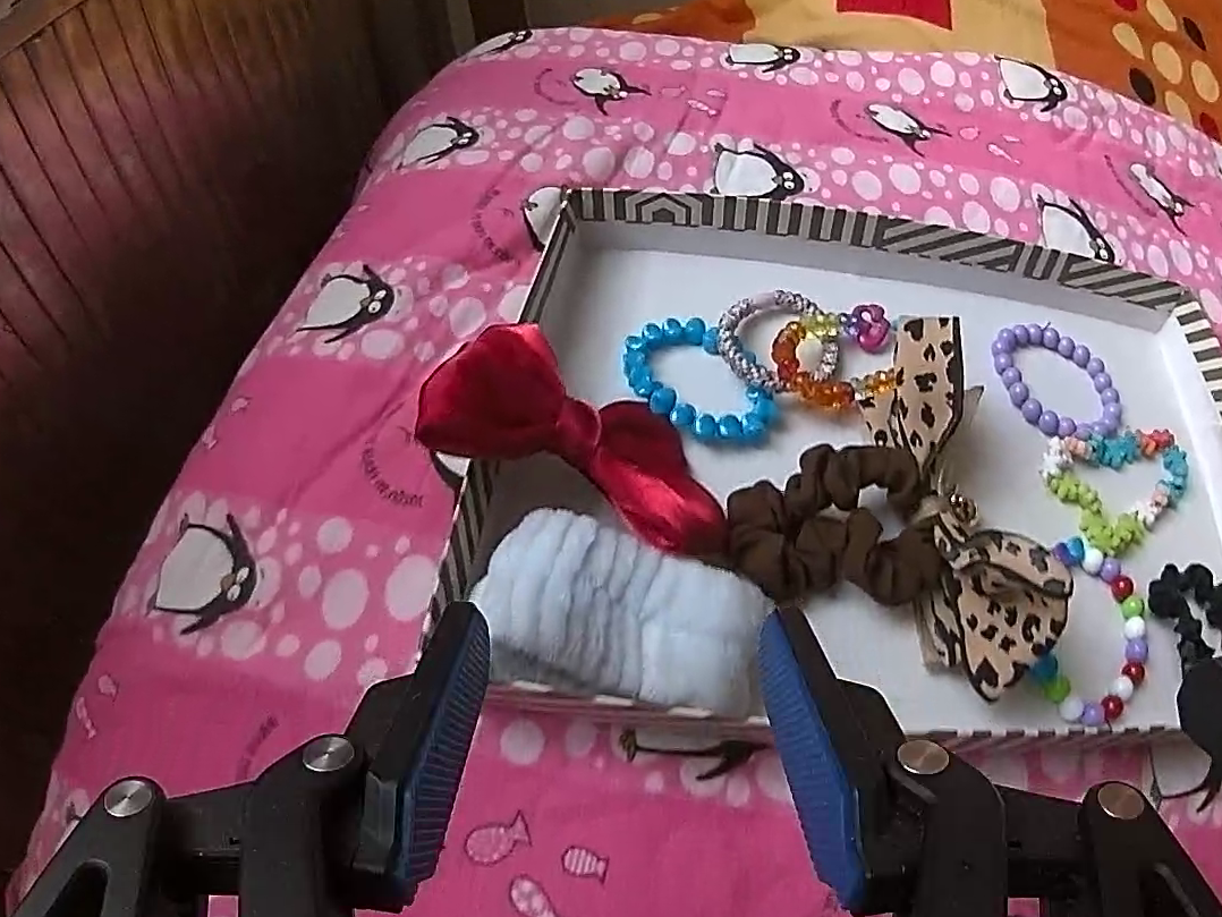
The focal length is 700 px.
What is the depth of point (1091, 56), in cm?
37.9
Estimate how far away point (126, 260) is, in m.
0.33
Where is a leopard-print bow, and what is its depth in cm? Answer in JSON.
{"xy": [998, 605], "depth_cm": 19.5}
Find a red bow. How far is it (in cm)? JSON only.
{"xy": [493, 400], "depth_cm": 21.7}
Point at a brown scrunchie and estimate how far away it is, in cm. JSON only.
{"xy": [789, 543], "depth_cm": 22.2}
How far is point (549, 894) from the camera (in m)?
0.18
